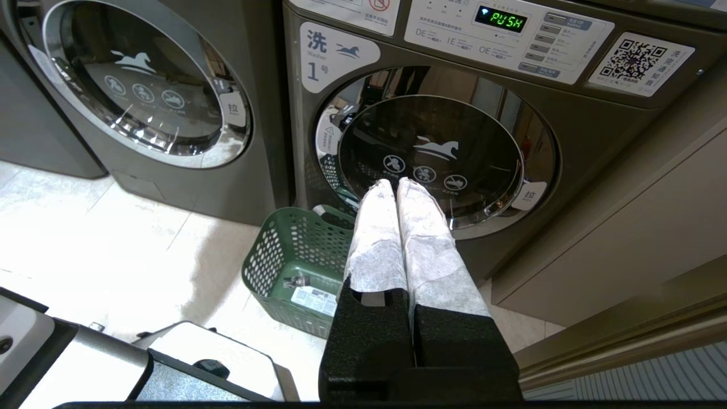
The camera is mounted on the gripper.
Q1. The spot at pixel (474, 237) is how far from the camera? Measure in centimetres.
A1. 96.7 cm

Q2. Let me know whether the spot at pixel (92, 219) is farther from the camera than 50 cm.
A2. yes

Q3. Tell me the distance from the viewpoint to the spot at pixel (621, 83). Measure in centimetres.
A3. 54.9 cm

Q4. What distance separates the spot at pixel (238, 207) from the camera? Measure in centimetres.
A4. 122.3 cm

